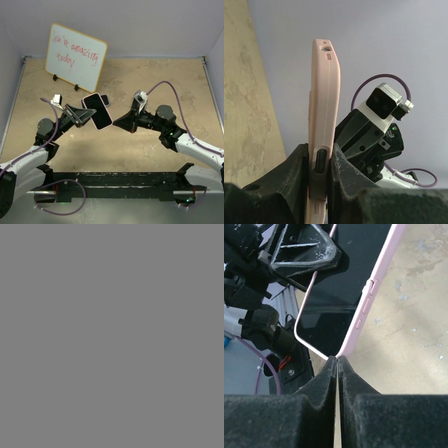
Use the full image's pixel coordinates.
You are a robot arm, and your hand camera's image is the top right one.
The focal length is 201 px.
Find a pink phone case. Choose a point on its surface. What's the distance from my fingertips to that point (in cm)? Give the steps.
Where the fingertips would meet: pixel (319, 147), depth ≈ 14.8 cm
Pink phone case: pixel (323, 103), depth ≈ 9.3 cm
Forward = object depth - fingertip depth = 9.3 - 14.8 = -5.5 cm
Right of the fingertips ≈ 0.5 cm
Down from the fingertips ≈ -3.0 cm
Straight-line distance = √(forward² + right² + down²) = √((-5.5)² + 0.5² + (-3.0)²) = 6.3 cm
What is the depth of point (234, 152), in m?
0.444
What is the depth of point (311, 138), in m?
0.102
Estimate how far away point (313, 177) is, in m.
0.109
